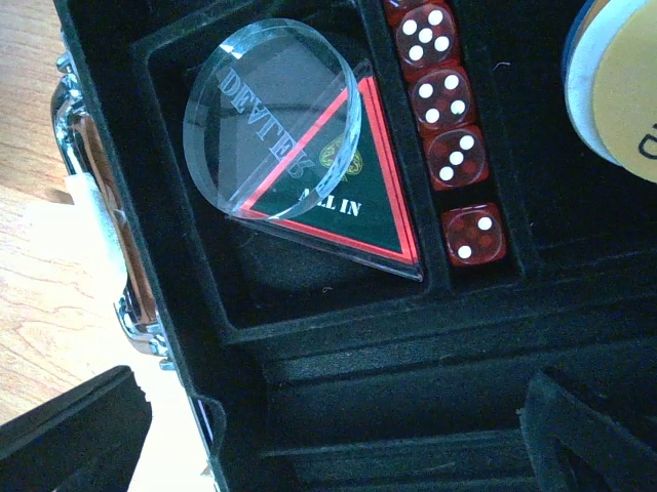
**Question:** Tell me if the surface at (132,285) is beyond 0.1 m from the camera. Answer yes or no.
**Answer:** yes

